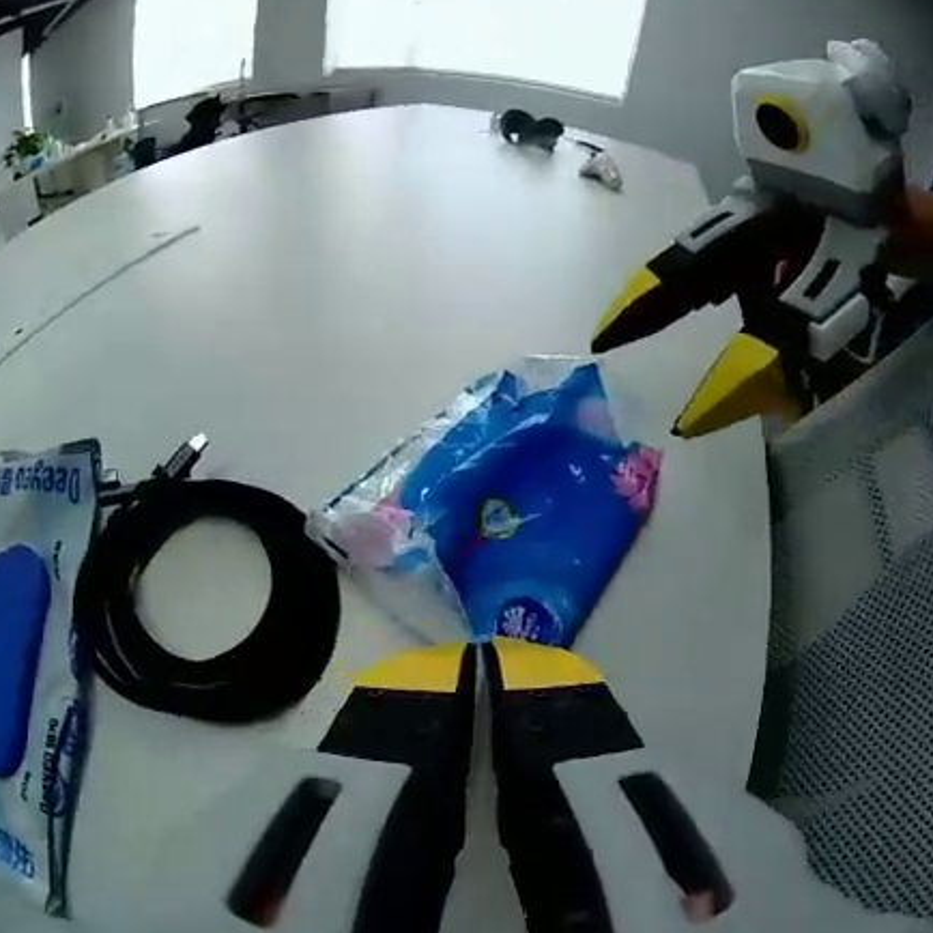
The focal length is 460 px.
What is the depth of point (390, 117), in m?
1.05
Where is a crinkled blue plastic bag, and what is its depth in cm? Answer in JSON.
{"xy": [510, 506], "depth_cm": 16.5}
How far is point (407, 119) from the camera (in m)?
1.03
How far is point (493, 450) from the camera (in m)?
0.17
